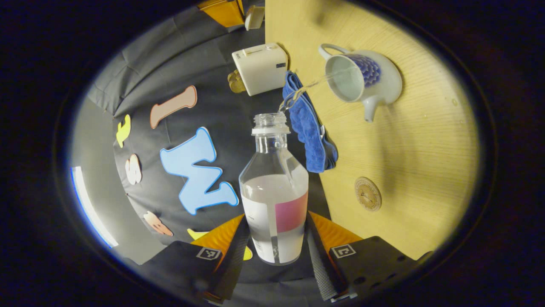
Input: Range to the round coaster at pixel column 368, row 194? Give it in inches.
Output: I'd say 10.1 inches.
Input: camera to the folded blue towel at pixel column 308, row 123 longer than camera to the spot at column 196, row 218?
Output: no
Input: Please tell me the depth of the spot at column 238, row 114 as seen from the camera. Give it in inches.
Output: It's 20.4 inches away.
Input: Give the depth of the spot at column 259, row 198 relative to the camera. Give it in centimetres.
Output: Approximately 9.5 centimetres.
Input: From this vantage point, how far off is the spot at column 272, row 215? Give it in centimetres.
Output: 9.4 centimetres, roughly.
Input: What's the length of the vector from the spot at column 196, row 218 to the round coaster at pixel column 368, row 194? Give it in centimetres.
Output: 71.7 centimetres
